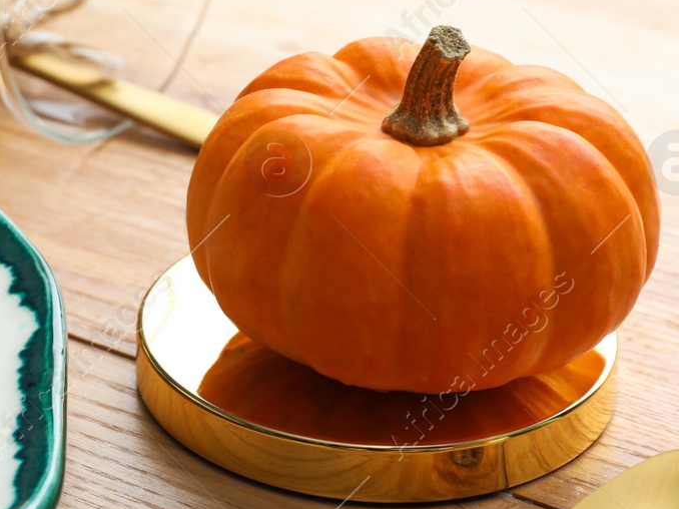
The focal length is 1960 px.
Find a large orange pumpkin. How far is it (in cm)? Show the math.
Location: (423, 216)
Edges: (189, 200), (657, 229)
Apparent size = sqrt((657 - 189)^2 + (229 - 200)^2) = 469 px
Physical size ≈ 8.8 cm
Distance from the camera = focal length * physical size / apparent size = 1960 * 8.8 / 469 = 36.8 cm
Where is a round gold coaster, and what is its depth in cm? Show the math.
Location: (353, 422)
Edges: (141, 378), (588, 446)
Apparent size = sqrt((588 - 141)^2 + (446 - 378)^2) = 452 px
Physical size ≈ 8.6 cm
Distance from the camera = focal length * physical size / apparent size = 1960 * 8.6 / 452 = 37.3 cm
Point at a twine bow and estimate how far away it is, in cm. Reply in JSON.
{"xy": [30, 8], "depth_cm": 53.8}
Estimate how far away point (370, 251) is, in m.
0.362
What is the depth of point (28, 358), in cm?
35.6
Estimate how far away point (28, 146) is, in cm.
48.9
